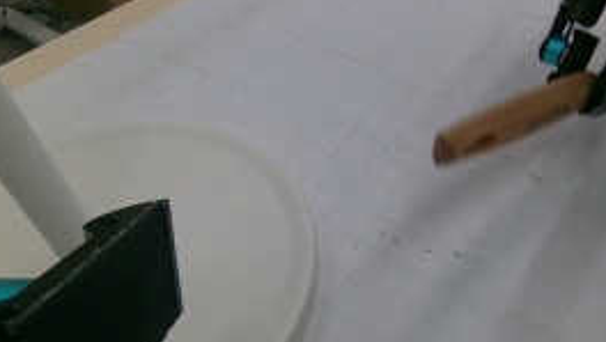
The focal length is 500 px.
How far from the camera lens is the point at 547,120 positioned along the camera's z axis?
24.1cm

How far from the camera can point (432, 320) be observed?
216 millimetres

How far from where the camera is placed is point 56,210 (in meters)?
0.21

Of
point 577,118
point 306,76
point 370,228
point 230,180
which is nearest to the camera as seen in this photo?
point 370,228

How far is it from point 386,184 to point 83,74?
0.797 feet

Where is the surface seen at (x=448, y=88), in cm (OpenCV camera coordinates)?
(10.4, -5.9, 34.6)

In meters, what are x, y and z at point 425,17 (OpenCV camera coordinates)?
(0.106, -0.132, 0.425)

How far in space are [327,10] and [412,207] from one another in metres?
0.24

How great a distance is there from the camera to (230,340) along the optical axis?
20.8 centimetres

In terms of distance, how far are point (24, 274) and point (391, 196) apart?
0.18 meters

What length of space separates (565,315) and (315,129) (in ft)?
0.60

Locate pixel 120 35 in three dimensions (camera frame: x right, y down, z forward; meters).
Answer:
(-0.145, -0.109, 0.430)

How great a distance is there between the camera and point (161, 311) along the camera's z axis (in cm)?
9.0

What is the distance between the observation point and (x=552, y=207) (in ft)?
0.84

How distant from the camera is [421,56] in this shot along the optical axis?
37.8cm

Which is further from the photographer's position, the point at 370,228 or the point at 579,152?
the point at 579,152

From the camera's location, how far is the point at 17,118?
0.627 ft

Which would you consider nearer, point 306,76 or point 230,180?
point 230,180

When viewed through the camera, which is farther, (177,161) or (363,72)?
(363,72)

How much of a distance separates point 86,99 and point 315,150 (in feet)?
0.55

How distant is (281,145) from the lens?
0.31 metres

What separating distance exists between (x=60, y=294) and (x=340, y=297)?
6.95 inches

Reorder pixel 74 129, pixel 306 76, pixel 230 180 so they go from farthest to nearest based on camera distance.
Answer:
1. pixel 306 76
2. pixel 74 129
3. pixel 230 180
